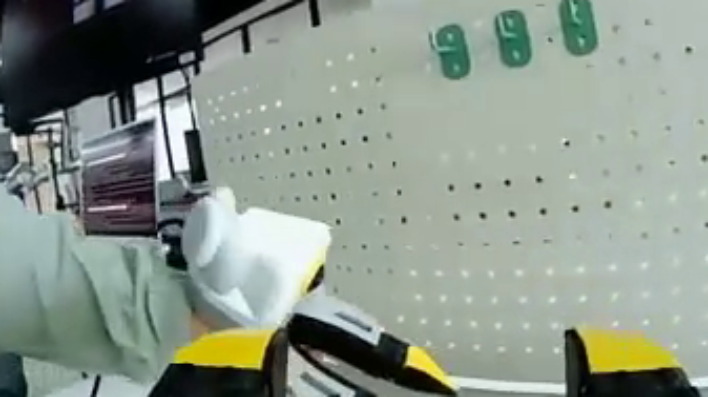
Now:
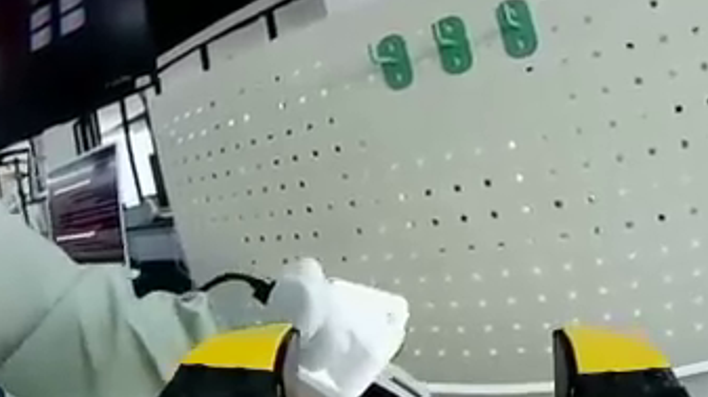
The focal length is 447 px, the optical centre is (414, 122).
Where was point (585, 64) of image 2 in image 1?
[644, 65]
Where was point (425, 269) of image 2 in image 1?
[466, 263]
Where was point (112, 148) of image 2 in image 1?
[150, 123]
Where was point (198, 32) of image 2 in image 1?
[241, 12]
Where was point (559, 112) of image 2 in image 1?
[615, 112]
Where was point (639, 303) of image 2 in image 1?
[677, 311]
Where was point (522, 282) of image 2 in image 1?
[564, 281]
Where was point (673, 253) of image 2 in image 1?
out of view
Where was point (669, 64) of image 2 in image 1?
out of view
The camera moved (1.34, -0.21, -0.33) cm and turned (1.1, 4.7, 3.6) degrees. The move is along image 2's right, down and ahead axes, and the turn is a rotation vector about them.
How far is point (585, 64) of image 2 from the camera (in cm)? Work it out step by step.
Match in image 1: (644, 65)
Lens distortion: too large to triangulate
Estimated depth ≈ 30.2 cm
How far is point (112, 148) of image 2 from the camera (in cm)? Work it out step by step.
Match in image 1: (150, 123)
Lens distortion: too large to triangulate
Estimated depth ≈ 68.6 cm
